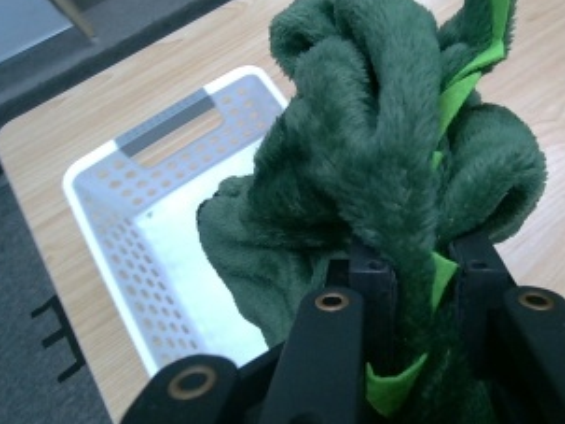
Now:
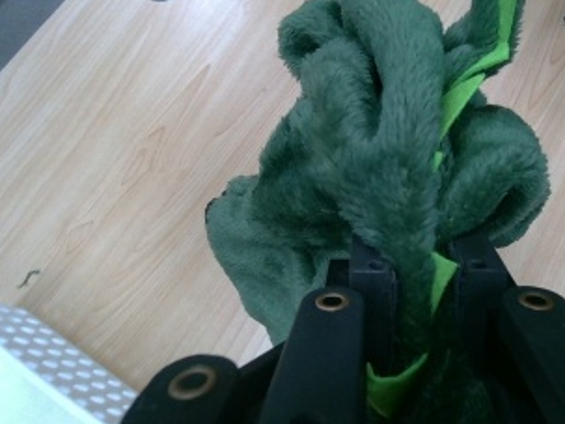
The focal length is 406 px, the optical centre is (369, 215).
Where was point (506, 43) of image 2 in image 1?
moved
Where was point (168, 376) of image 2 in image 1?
on the gripper
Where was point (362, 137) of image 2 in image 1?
moved
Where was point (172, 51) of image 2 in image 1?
out of view
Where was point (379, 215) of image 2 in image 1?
moved
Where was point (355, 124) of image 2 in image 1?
moved
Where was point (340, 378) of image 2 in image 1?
on the gripper
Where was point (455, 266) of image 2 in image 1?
on the gripper
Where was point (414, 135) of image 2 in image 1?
moved
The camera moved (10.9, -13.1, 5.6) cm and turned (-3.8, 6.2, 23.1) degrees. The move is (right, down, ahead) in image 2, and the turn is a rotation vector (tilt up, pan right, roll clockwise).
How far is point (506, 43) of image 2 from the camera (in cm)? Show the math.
In image 1: it moved, so can't triangulate
Depth by eye ~ 9.1 cm
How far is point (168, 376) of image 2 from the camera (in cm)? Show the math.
In image 1: it moves with the camera, so can't triangulate
Depth by eye ~ 5.8 cm
